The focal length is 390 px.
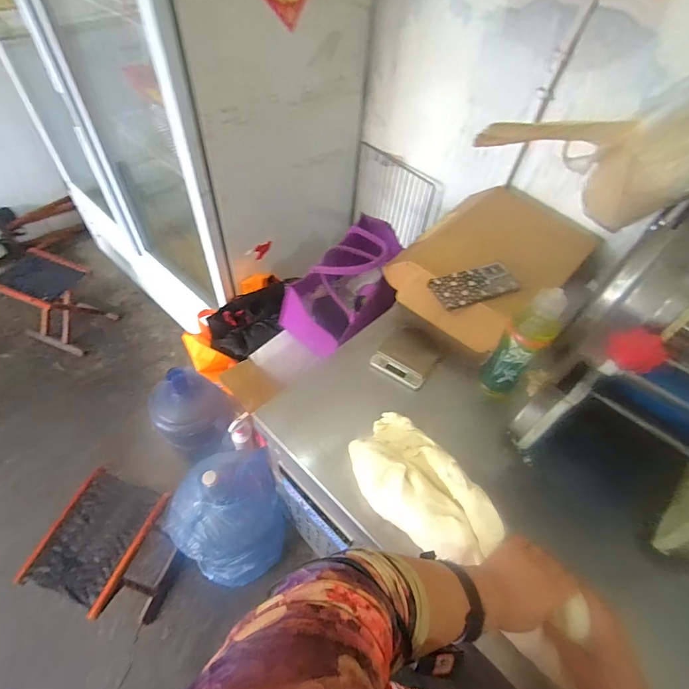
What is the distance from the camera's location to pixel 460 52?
35.21 inches

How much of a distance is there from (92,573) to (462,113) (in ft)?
4.745

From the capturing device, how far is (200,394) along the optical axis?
3.932ft

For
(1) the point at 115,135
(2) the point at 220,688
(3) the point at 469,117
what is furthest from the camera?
(1) the point at 115,135

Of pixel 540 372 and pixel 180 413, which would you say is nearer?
pixel 540 372

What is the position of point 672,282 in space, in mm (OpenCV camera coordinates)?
(316, -58, 388)

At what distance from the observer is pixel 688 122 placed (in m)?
0.434

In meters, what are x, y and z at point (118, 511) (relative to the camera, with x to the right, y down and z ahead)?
(-0.615, 0.457, 1.007)

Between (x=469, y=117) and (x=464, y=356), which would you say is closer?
(x=464, y=356)

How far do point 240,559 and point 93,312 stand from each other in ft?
4.615

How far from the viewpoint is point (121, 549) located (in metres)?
0.966

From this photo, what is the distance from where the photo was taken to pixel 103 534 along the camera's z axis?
97.7 centimetres

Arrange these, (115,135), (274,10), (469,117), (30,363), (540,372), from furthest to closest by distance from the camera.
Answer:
(30,363)
(115,135)
(469,117)
(274,10)
(540,372)

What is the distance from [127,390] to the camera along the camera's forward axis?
62.86 inches

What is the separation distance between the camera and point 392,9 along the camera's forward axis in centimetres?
95.2

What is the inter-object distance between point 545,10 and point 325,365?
75.6cm

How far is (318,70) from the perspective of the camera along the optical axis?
964 millimetres

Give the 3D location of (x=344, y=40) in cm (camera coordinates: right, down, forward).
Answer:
(-0.2, -71.7, 96.7)

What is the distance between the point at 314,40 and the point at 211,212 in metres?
0.444

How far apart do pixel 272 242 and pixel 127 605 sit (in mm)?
1160

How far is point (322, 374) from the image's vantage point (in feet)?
2.369

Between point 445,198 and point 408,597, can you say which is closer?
point 408,597

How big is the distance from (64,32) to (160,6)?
1.836 ft
